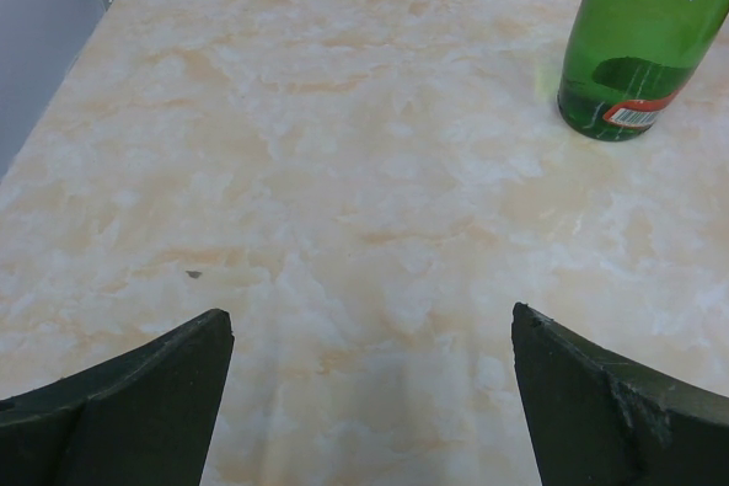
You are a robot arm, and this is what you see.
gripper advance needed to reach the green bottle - 150 mm
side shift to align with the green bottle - 132 mm right
